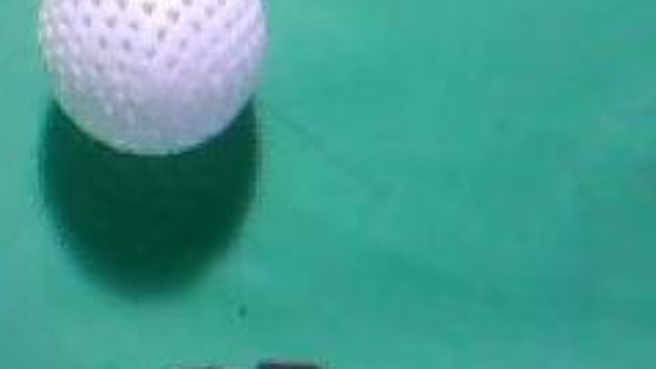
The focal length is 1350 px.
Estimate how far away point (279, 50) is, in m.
0.26
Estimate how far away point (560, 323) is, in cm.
25.0
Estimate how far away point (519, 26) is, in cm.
26.5
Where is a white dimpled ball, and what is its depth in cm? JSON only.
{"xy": [150, 28], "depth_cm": 22.1}
